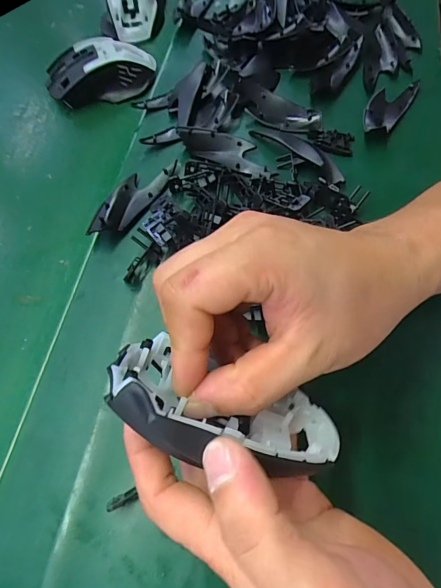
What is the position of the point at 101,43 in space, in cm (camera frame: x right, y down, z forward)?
(-12.1, -25.5, 38.6)

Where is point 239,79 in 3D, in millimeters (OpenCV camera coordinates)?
(19, -208, 367)

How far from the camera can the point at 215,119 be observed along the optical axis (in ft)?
1.184

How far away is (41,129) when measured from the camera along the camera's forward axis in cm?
38.1

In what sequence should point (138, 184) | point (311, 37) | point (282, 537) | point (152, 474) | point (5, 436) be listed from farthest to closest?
point (311, 37), point (138, 184), point (5, 436), point (152, 474), point (282, 537)

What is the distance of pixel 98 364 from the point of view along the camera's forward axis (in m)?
0.281

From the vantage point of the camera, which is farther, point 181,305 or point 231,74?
point 231,74

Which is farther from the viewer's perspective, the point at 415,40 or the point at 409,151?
the point at 415,40

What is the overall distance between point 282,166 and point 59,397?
271mm

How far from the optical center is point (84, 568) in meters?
0.228

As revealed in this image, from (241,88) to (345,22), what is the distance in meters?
0.147

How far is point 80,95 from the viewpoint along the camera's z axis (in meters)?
0.390

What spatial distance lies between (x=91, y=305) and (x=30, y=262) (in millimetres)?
74

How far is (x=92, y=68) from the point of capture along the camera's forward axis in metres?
0.373

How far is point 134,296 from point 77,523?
15.7 centimetres

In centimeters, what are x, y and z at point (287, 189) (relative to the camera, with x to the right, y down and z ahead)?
(5.7, -9.0, 32.4)

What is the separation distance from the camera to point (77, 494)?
244mm

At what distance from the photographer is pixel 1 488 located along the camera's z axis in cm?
24.7

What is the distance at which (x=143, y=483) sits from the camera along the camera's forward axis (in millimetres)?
175

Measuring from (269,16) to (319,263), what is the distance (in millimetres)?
363

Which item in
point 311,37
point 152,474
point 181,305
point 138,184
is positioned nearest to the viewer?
point 181,305

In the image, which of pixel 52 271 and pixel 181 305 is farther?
pixel 52 271
